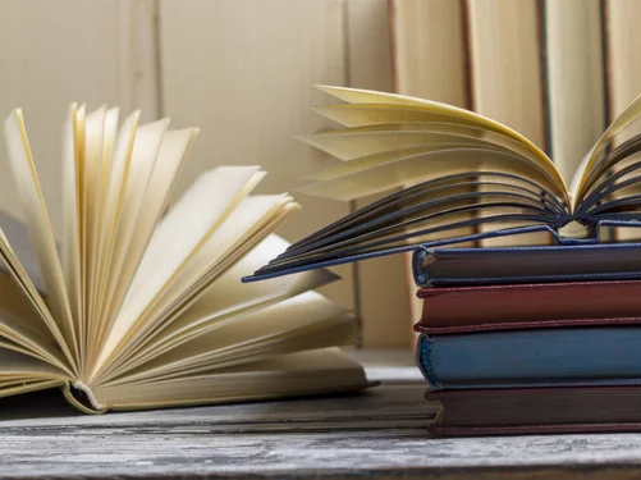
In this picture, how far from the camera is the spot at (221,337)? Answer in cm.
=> 62.3 centimeters
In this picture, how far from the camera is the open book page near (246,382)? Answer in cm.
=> 61.6 centimeters
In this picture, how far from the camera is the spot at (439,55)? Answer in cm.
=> 72.8 centimeters
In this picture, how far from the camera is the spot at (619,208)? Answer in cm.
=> 53.0 centimeters
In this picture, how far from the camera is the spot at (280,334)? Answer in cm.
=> 62.9 centimeters
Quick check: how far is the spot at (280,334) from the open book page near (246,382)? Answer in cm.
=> 2.9 centimeters
